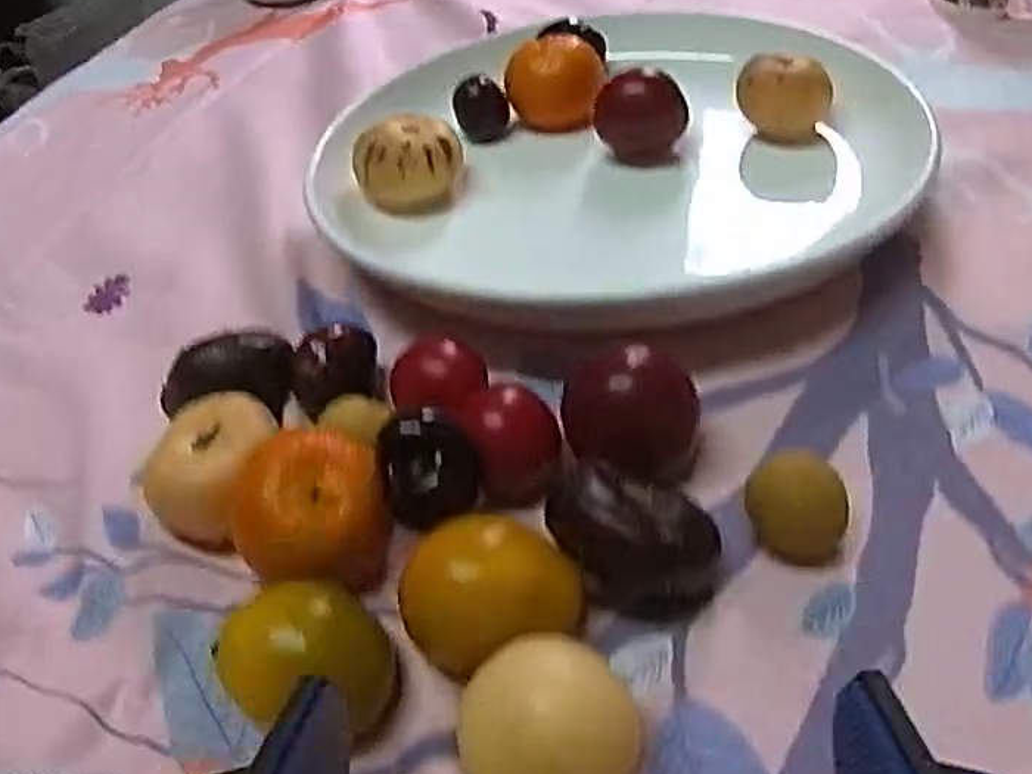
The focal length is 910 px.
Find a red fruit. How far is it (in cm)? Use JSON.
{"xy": [628, 410], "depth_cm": 24.1}
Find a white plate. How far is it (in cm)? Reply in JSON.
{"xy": [555, 238], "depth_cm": 33.9}
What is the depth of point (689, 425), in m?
0.244
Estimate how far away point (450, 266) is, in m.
0.332
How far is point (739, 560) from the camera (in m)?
0.235
